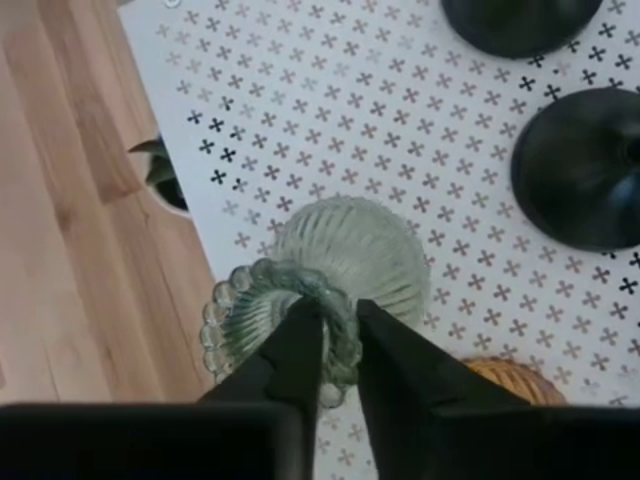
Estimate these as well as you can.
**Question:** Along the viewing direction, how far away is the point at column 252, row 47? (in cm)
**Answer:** about 20.4 centimetres

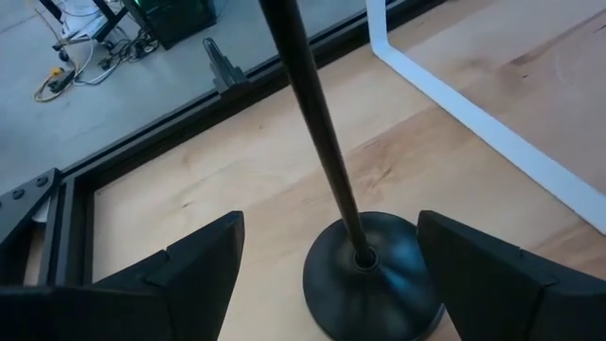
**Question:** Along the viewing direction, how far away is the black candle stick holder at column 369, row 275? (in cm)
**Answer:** about 14.2 centimetres

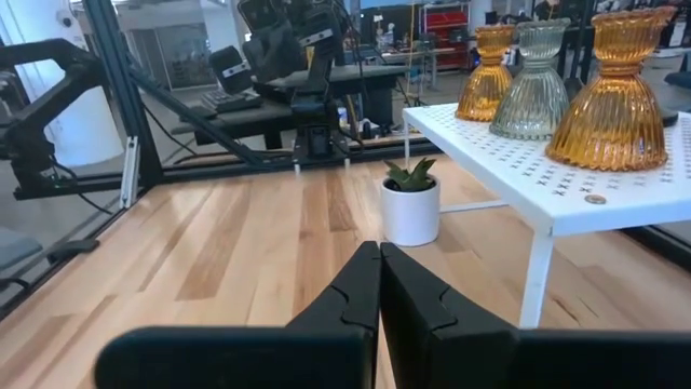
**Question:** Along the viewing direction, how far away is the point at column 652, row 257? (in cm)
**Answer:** about 37.8 centimetres

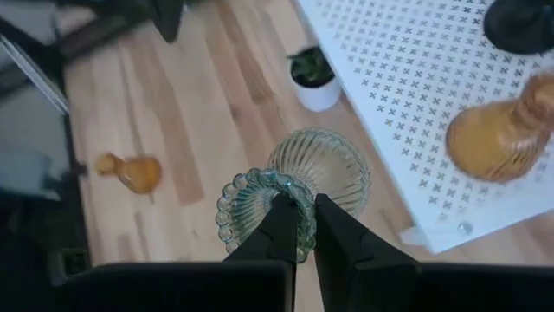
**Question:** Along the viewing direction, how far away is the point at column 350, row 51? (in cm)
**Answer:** about 29.4 centimetres

